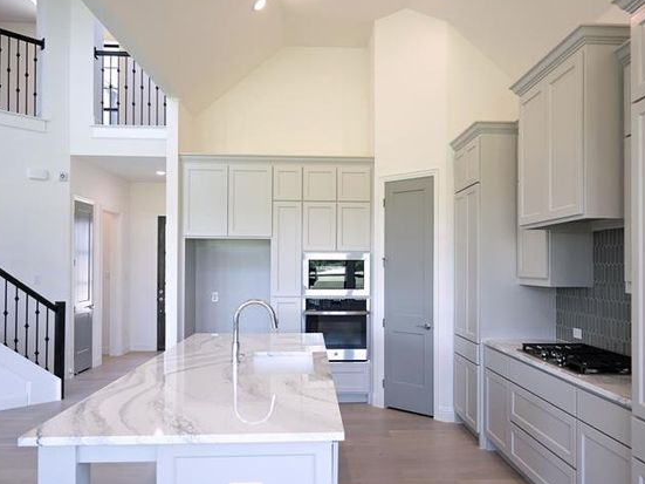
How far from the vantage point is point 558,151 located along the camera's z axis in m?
3.03

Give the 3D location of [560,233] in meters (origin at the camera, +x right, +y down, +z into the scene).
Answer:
(1.63, -0.05, 3.51)

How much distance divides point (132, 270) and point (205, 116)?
3.36m

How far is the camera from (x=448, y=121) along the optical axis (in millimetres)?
5019

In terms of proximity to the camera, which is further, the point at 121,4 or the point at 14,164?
the point at 14,164

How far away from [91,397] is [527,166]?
9.50ft

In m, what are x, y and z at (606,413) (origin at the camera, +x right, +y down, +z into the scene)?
(1.32, 0.79, 2.31)

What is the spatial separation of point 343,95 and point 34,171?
3.87 metres

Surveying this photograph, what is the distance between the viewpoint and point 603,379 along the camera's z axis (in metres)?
2.54

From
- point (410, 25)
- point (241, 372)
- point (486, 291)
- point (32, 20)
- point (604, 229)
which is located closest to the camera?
point (241, 372)

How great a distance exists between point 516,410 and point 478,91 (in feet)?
10.2

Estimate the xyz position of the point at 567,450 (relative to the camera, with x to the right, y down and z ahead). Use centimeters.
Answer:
(131, 112, 269)

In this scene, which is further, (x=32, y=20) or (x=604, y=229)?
(x=32, y=20)

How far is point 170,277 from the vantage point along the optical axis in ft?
17.7

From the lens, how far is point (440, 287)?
16.0ft

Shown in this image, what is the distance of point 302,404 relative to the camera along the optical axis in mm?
1950

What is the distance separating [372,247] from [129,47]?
288 centimetres

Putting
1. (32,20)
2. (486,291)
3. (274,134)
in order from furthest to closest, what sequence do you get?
1. (32,20)
2. (274,134)
3. (486,291)

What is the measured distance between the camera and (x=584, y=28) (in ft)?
9.10

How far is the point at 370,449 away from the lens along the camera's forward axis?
158 inches

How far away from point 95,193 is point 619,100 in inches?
263

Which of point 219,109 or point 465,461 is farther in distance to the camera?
point 219,109

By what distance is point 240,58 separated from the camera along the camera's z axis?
226 inches
